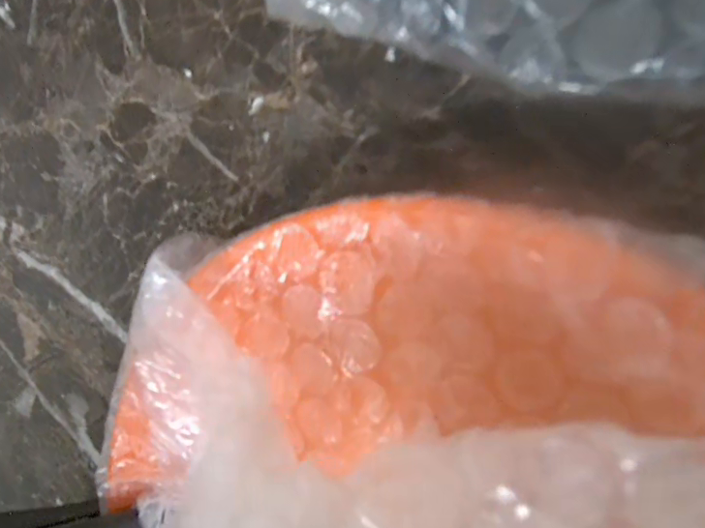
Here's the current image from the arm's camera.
Is the spot at (x=280, y=201) set back farther from the camera than the spot at (x=648, y=122)? yes
Is the spot at (x=17, y=483) nearer the camera than the spot at (x=439, y=289), or is it the reverse? spot at (x=439, y=289)
is the spot at (x=412, y=22) behind the spot at (x=112, y=485) depth-wise no
Measure the spot at (x=17, y=483) to the spot at (x=112, y=485), straight line. (in meters) Digits only. 0.098
Is the camera more than 0.1 metres away from the spot at (x=190, y=193)? yes
How far apart, point to point, are the spot at (x=648, y=122) and the spot at (x=280, y=201), in meters? Digits only. 0.067
